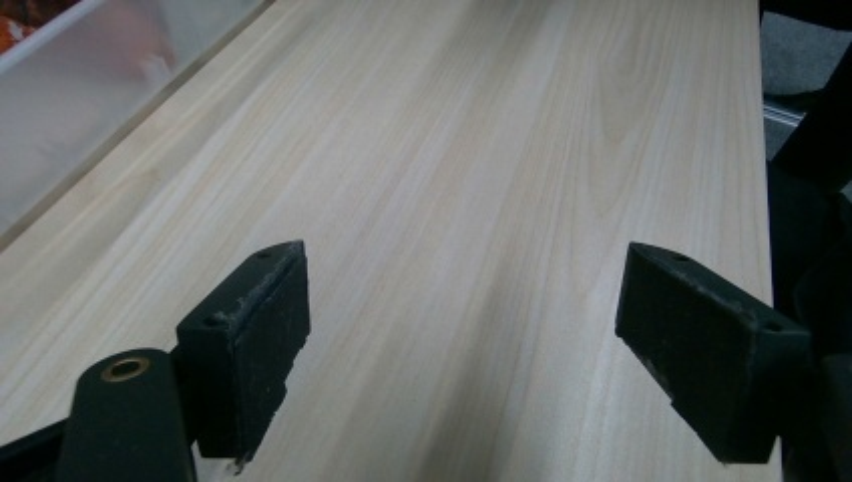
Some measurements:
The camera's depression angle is 59 degrees.
